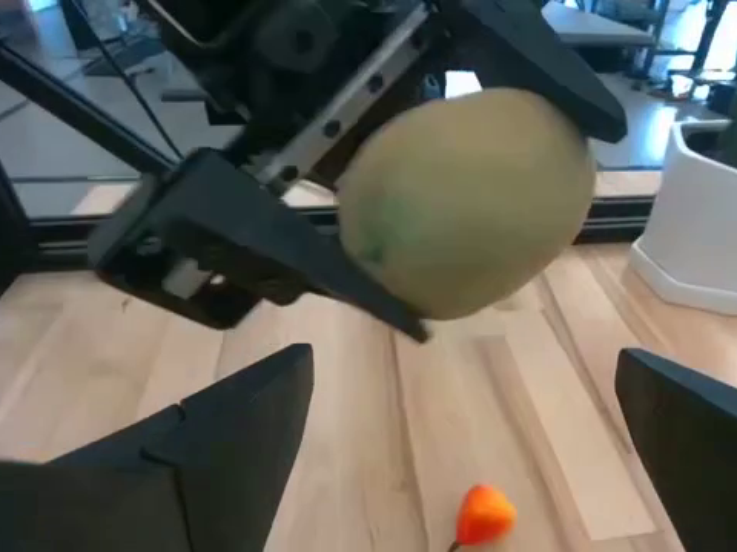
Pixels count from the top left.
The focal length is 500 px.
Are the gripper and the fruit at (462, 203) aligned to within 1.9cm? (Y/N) N.
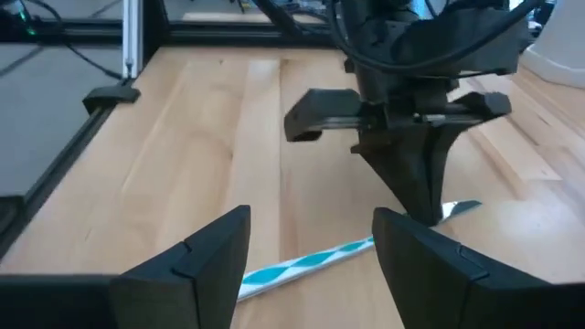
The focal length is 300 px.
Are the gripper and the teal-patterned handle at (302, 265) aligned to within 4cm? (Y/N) N.
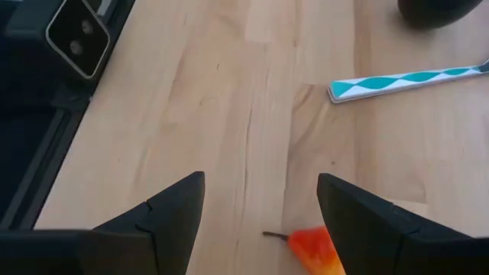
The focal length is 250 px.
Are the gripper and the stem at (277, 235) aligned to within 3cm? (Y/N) N.
